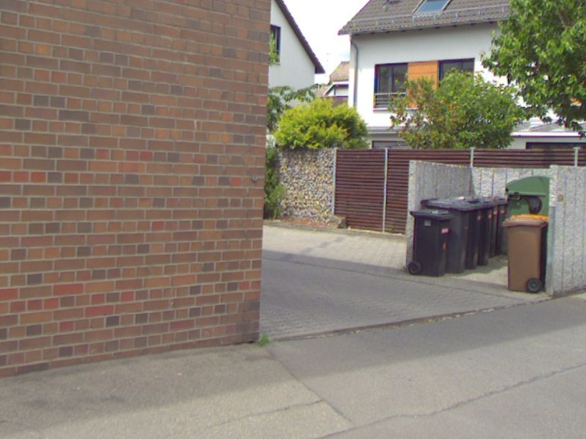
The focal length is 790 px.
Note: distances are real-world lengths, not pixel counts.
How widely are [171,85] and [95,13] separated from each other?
80 centimetres

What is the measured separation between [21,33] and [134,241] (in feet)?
5.38

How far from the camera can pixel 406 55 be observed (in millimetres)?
29839

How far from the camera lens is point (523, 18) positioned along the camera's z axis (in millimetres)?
16270

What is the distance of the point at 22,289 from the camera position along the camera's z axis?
5.09 meters

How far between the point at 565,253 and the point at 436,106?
8554 mm

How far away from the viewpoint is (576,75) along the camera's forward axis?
14388 mm

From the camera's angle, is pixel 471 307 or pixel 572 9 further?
pixel 572 9

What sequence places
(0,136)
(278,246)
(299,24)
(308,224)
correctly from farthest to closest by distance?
(299,24), (308,224), (278,246), (0,136)

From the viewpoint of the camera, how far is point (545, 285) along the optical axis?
409 inches

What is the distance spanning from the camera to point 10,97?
4928mm

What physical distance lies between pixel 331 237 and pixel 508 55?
4931mm

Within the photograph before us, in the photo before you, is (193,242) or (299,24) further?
(299,24)

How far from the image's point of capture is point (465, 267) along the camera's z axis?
12058 millimetres

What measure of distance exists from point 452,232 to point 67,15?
311 inches

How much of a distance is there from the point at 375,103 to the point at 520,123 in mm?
8652

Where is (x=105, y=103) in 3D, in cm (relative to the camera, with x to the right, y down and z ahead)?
(-133, -79, 544)

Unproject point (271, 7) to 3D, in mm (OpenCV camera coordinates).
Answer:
(-185, -1698, 6496)

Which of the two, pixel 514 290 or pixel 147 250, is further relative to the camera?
pixel 514 290

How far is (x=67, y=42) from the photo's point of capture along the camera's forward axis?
17.0 feet

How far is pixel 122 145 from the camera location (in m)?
5.58

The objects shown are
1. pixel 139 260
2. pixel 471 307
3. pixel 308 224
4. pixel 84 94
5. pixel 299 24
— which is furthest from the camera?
pixel 299 24

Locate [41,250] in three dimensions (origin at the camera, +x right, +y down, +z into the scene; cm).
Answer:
(-170, 20, 517)
